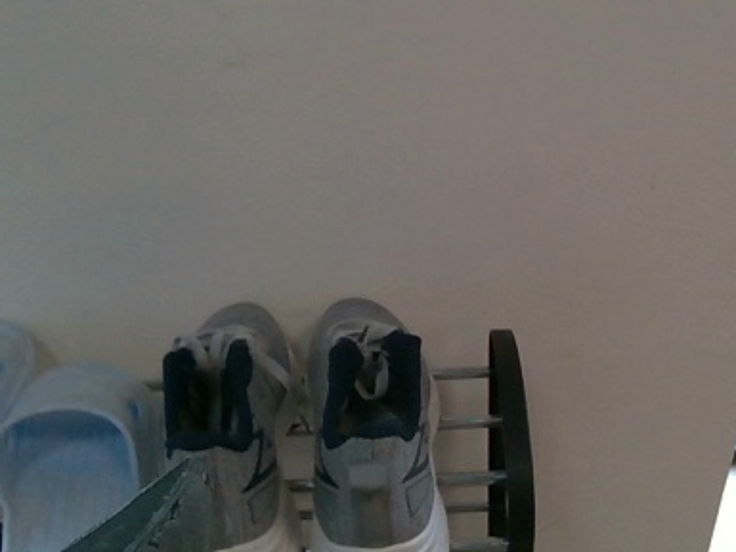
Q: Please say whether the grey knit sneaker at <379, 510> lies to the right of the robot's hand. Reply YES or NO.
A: NO.
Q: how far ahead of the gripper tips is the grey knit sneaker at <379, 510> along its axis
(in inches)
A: 9.7
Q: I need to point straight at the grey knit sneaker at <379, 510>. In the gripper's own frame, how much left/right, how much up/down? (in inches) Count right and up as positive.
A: -2.3, -9.8
